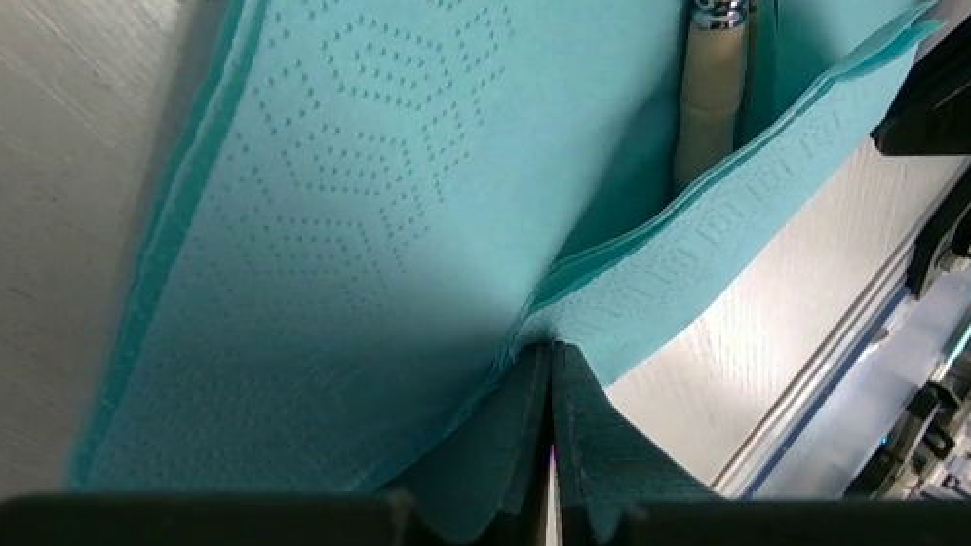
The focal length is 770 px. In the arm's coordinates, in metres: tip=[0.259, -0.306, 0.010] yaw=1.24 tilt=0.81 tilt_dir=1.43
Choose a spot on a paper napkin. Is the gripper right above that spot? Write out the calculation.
Paper napkin: pixel (416, 80)
Spot straight below the gripper: (547, 357)
Offset right in the image ≈ -0.024 m
Offset up in the image ≈ 0.071 m
Image right, in the arm's axes = (cos(yaw), sin(yaw)) = (cos(1.24), sin(1.24)) = (0.325, 0.946)
Image up, in the arm's axes = (-sin(yaw), cos(yaw)) = (-0.946, 0.325)
Move = offset right · image right + offset up · image up = -0.024 · (0.325, 0.946) + 0.071 · (-0.946, 0.325) = (-0.075, 0.000) m
New position = tip + move = (0.259, -0.306) + (-0.075, 0.000) = (0.184, -0.306) m
Length of the move = √((-0.075)² + 0.000²) = 0.075 m
Lined up (within 0.02 m)? 0.075 ≥ 0.02, so no
